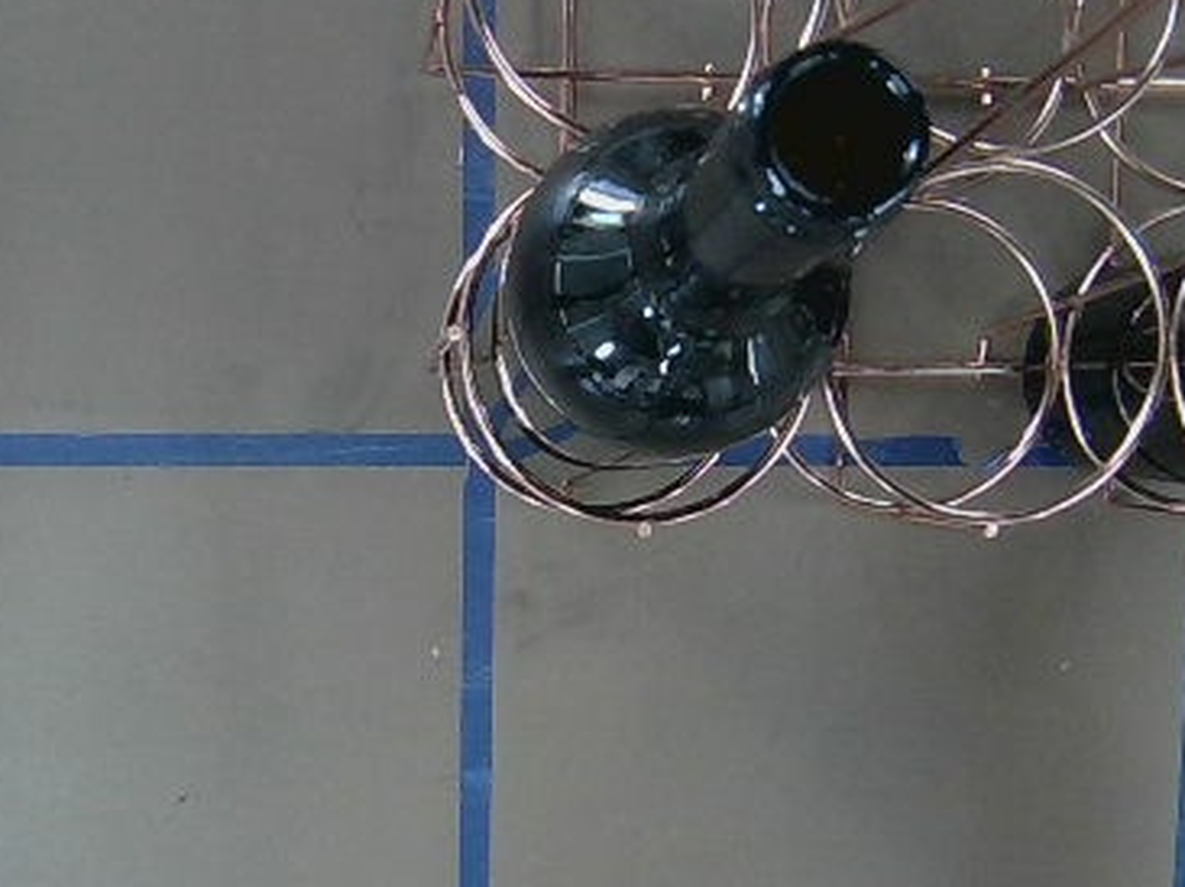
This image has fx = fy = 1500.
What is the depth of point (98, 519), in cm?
45.7
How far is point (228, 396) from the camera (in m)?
0.456
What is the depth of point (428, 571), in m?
0.466
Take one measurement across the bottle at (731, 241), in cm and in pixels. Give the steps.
Actual size ~ 6.3 cm
Endpoints: (564, 158), (848, 300)
Apparent size = sqrt((848 - 564)**2 + (300 - 158)**2) = 318 px
